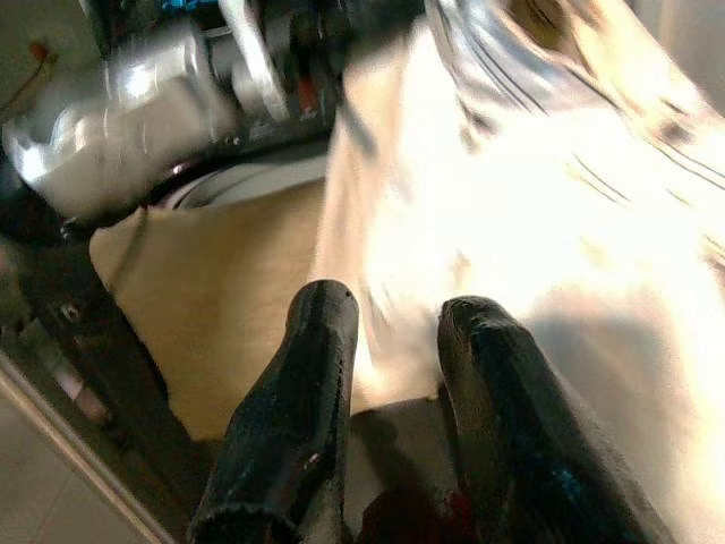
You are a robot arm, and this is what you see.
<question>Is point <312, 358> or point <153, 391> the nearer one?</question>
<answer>Point <312, 358>.</answer>
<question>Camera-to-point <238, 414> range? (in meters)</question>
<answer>0.065 metres.</answer>
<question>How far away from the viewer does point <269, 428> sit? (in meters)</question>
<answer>0.059 metres.</answer>
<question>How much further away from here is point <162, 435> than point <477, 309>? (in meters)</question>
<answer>0.484 metres.</answer>
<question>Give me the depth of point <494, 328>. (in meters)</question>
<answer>0.076 metres.</answer>
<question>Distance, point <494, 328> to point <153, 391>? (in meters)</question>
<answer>0.551 metres.</answer>
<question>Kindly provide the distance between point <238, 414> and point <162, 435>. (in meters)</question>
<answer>0.589 metres.</answer>
